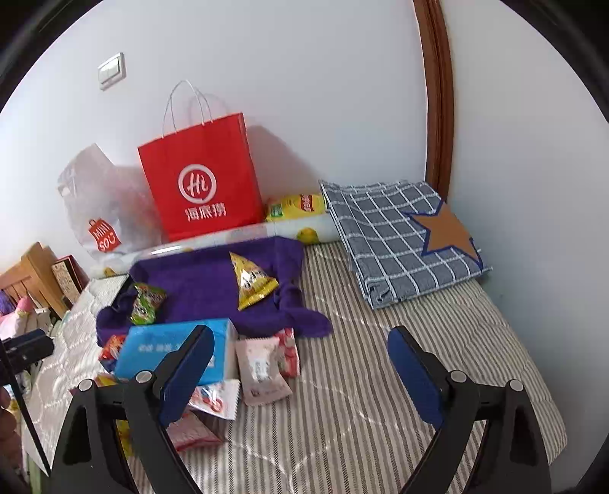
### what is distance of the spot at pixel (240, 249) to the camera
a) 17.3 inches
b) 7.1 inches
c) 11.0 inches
a) 17.3 inches

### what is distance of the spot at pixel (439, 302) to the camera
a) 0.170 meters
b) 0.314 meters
b) 0.314 meters

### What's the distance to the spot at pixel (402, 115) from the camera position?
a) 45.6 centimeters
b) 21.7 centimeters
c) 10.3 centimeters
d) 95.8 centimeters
a) 45.6 centimeters

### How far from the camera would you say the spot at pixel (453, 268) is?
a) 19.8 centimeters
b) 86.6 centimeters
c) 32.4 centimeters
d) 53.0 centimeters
c) 32.4 centimeters

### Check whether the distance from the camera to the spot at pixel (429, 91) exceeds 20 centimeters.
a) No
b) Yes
b) Yes

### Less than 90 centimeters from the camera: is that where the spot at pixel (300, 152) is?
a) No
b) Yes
b) Yes

